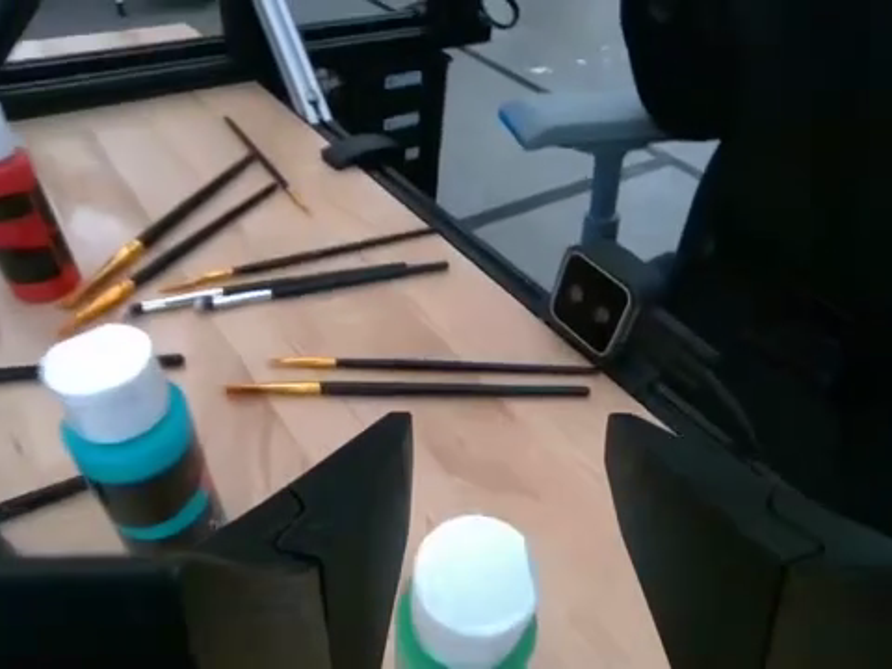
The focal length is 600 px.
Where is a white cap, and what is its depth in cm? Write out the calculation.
Pixel: (472, 567)
Edge pixels: (413, 590), (536, 590)
Span in the image = 536 - 413 = 123 px
Physical span: about 2.5 cm
Depth = focal length * physical span / span in the image = 600 * 2.5 / 123 = 12.2 cm
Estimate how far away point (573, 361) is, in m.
0.314
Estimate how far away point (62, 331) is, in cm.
29.9
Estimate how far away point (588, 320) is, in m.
0.303
